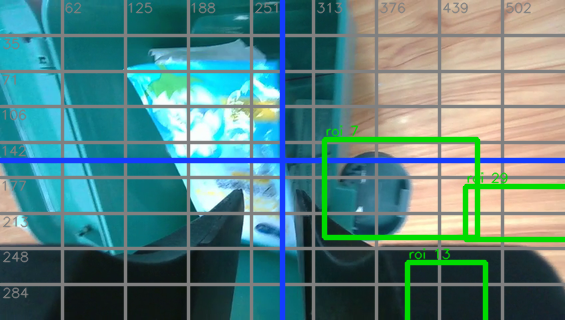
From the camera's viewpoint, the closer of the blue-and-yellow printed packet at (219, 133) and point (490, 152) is the blue-and-yellow printed packet at (219, 133).
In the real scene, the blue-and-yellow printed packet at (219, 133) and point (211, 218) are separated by 7 centimeters, point to point.
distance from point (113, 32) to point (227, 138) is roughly 10 centimeters
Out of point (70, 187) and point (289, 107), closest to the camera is point (289, 107).
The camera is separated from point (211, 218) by 10 centimeters.
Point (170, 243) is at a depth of 8 centimeters.
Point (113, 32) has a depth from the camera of 18 centimeters.
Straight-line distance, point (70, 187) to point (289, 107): 21 centimeters.
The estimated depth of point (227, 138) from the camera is 17 centimeters.
